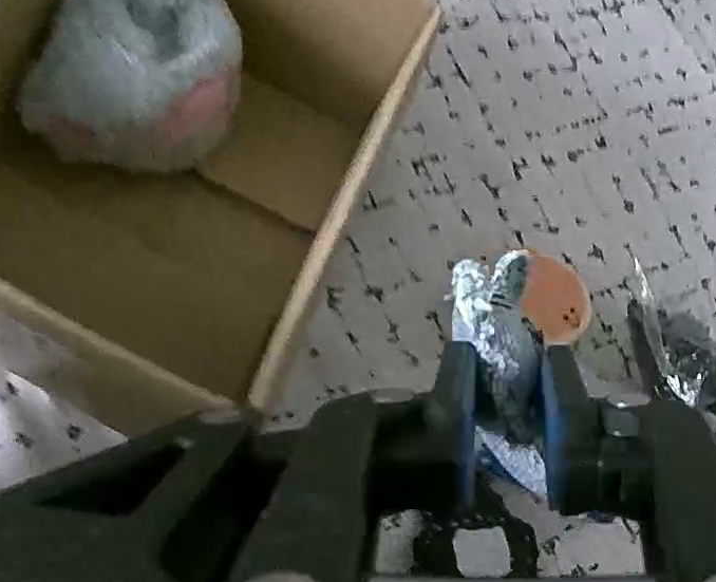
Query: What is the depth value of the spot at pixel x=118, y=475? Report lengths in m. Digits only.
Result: 0.089
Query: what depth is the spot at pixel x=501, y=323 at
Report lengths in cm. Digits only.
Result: 14.0
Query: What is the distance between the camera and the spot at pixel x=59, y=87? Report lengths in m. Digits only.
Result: 0.281
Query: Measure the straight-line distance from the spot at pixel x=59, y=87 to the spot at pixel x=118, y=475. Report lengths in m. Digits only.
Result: 0.233
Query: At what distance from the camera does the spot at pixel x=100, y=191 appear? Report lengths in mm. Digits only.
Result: 324
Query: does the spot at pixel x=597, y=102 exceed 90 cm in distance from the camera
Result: no
